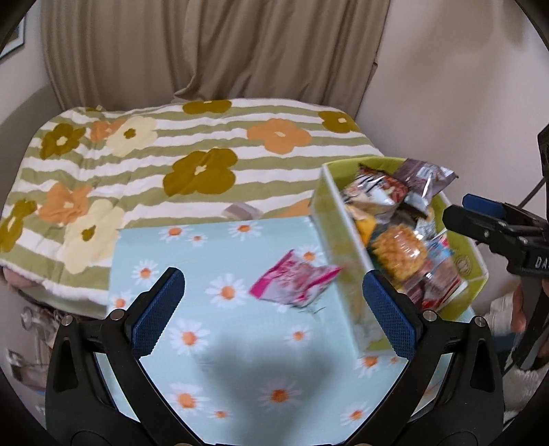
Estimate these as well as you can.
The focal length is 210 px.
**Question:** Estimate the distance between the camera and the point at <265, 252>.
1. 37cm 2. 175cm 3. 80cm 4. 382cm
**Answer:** 1

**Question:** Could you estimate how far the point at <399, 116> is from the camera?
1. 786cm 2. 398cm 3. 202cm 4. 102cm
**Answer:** 4

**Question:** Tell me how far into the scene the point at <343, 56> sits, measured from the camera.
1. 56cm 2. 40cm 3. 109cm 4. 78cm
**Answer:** 3

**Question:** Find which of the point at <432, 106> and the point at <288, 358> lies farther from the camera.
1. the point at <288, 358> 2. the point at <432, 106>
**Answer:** 2

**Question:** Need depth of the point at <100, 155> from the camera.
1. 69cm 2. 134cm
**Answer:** 1

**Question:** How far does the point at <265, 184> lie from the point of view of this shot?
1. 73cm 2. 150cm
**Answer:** 1

